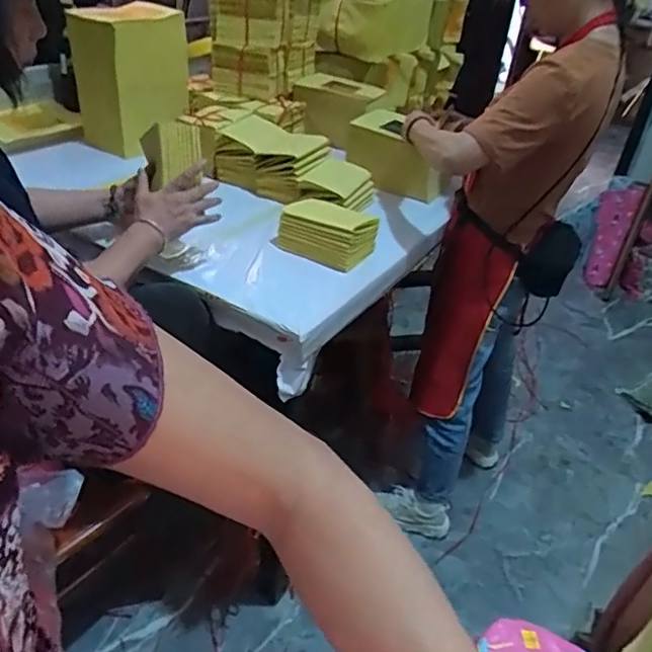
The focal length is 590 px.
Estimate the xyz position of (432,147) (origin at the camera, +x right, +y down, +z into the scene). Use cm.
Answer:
(20.8, -34.8, 115.0)

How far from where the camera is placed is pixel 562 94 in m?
1.007

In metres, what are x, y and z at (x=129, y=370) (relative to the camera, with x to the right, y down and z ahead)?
(-0.081, 0.018, 0.244)

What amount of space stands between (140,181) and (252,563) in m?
0.957

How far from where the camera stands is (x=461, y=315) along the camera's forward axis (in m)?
1.569

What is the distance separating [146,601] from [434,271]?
111.4cm

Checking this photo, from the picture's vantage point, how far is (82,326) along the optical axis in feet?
0.766

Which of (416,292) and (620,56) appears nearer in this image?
(620,56)

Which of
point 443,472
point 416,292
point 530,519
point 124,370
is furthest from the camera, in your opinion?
point 416,292

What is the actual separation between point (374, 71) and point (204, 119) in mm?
769

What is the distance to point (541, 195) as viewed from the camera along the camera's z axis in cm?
115.0

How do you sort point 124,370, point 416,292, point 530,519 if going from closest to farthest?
point 124,370 → point 530,519 → point 416,292

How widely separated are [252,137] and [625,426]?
152.4 centimetres

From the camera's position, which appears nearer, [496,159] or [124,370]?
[124,370]

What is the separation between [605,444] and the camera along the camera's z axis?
1.913m

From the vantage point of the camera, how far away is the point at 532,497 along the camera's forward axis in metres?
1.797

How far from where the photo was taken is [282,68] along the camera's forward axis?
164.4 cm

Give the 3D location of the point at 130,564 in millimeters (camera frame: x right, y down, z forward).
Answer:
(-488, 594, 1472)

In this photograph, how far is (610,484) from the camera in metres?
1.799

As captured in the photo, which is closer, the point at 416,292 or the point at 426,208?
the point at 426,208

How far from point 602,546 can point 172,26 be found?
1.823 metres

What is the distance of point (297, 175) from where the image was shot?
1.294 m

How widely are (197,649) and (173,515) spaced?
1.030 ft
